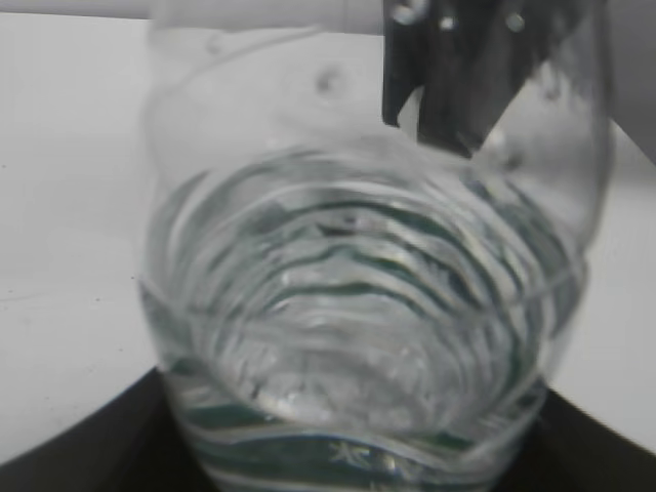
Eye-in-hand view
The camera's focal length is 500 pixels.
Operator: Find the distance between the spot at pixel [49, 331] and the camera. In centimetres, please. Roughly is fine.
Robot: 16 centimetres
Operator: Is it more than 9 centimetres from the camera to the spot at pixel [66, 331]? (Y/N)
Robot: Y
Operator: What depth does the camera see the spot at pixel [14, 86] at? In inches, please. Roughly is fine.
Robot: 11 inches
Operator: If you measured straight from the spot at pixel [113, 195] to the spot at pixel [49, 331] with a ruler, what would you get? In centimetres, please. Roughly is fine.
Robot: 8 centimetres
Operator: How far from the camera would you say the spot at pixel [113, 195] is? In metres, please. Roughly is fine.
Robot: 0.22 metres
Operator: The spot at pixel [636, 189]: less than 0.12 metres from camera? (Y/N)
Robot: N
